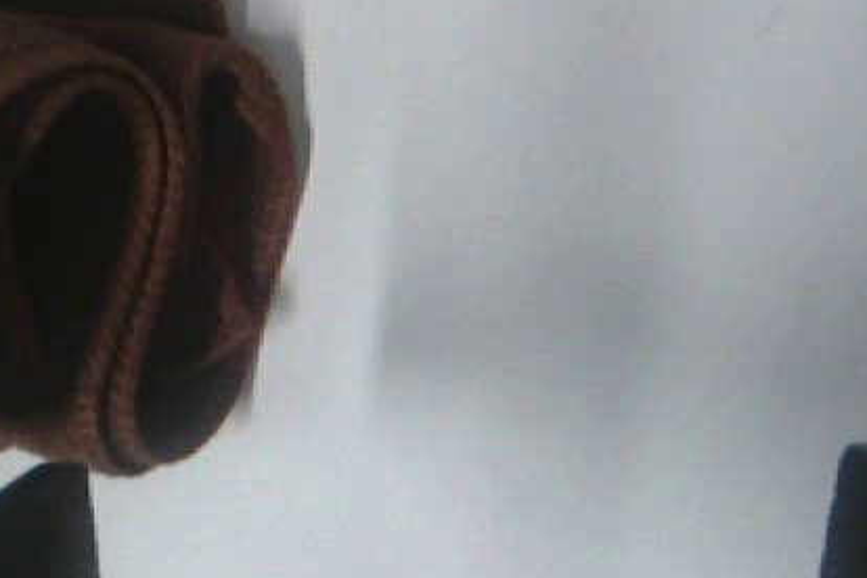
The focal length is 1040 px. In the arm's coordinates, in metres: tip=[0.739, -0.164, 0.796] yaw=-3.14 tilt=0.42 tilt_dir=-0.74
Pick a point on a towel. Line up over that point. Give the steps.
Towel: pixel (40, 181)
Where the gripper would land: (535, 437)
Gap right in the picture ≈ -0.069 m
Gap up in the picture ≈ 0.038 m
Picture right, in the arm's axes = (cos(yaw), sin(yaw)) = (cos(-3.14), sin(-3.14)) = (-1.000, -0.002)
Picture up, in the arm's axes = (-sin(yaw), cos(yaw)) = (0.002, -1.000)
Move = gap right * picture right + gap up * picture up = -0.069 * (-1.000, -0.002) + 0.038 * (0.002, -1.000) = (0.069, -0.038) m
Target = tip + move = (0.739, -0.164) + (0.069, -0.038) = (0.808, -0.202) m
Length of the move = sqrt(0.069^2 + (-0.038)^2) = 0.079 m
Lined up before moving (within 0.02 m)? 0.079 >= 0.02, so no
